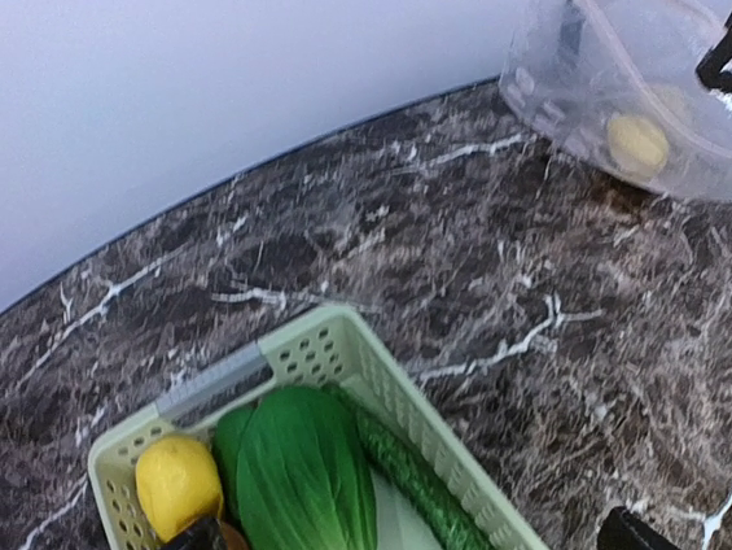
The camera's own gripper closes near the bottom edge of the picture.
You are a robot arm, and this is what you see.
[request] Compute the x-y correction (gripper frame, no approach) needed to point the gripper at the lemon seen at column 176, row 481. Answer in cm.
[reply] 13.9 cm to the left, then 10.1 cm down
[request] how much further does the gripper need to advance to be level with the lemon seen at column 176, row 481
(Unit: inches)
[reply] around 4.1 in
